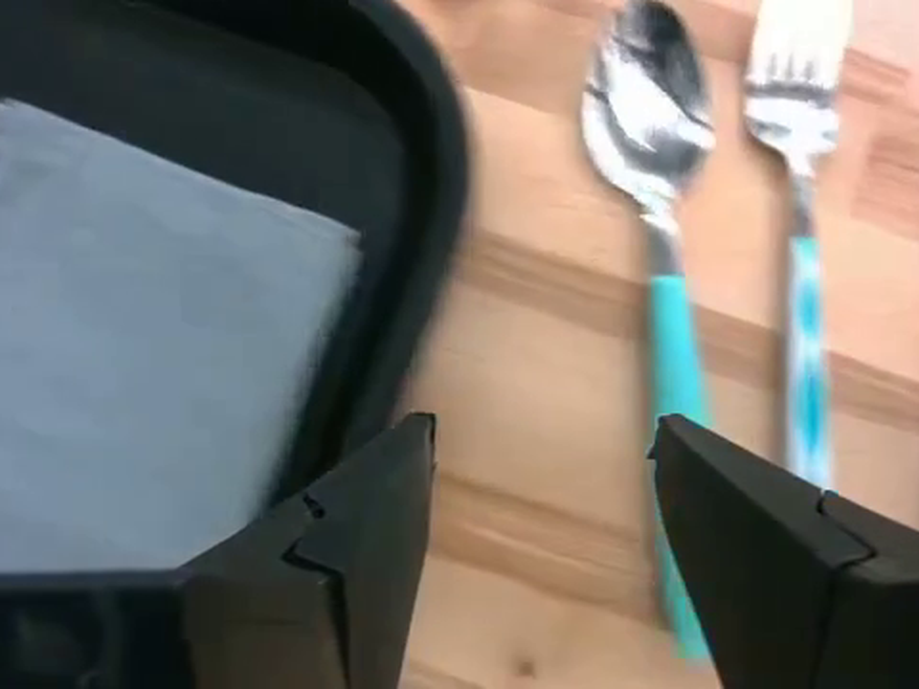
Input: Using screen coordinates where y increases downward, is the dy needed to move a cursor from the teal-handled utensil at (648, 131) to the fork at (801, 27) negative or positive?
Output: Negative.
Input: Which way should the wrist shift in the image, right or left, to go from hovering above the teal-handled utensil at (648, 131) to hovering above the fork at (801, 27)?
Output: Right.
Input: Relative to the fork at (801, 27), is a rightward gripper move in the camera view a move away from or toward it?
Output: Toward.
